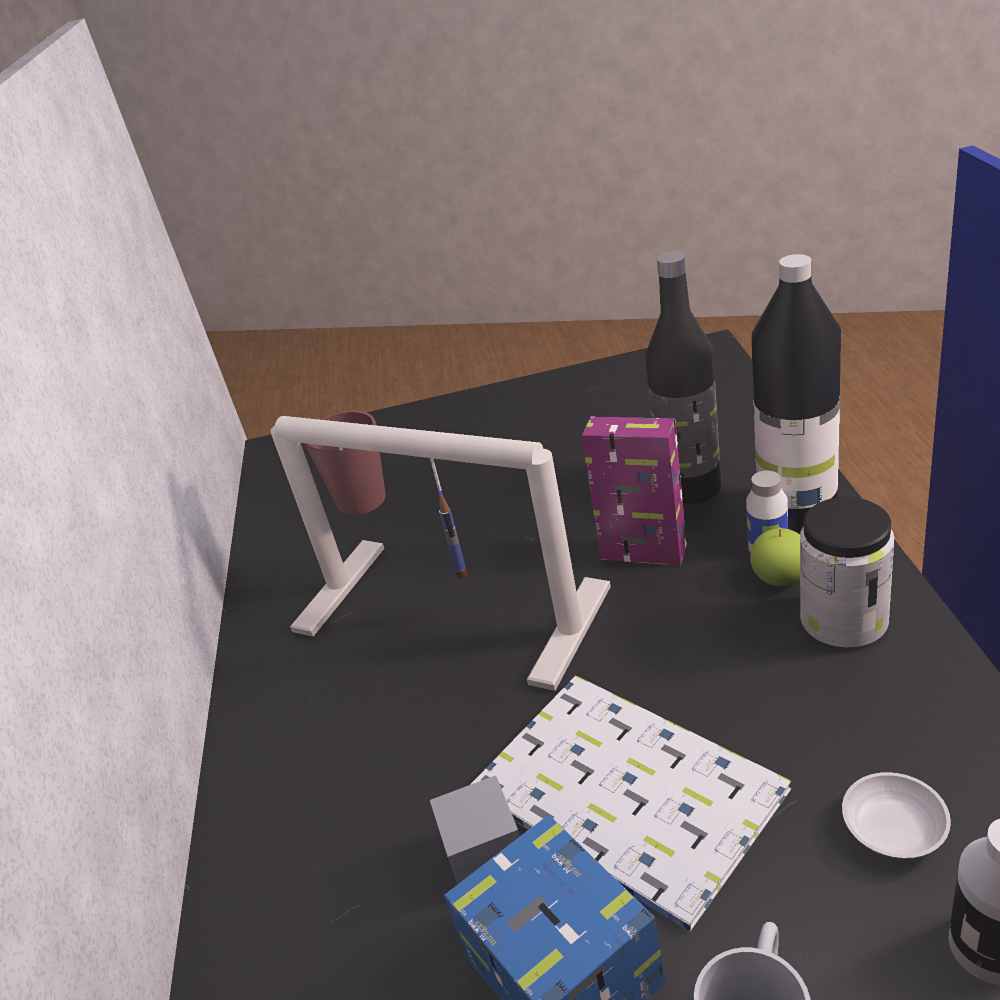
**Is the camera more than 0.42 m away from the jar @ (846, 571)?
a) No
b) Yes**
b

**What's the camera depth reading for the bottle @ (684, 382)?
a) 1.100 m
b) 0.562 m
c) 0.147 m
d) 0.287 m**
a

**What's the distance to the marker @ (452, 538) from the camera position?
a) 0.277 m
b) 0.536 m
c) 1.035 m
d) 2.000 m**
c

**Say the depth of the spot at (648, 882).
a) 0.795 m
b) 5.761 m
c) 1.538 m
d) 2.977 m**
a

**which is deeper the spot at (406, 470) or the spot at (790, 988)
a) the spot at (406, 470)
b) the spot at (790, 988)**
a

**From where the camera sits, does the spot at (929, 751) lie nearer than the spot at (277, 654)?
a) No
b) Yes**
b

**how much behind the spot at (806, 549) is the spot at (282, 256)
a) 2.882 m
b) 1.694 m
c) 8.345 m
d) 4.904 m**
a

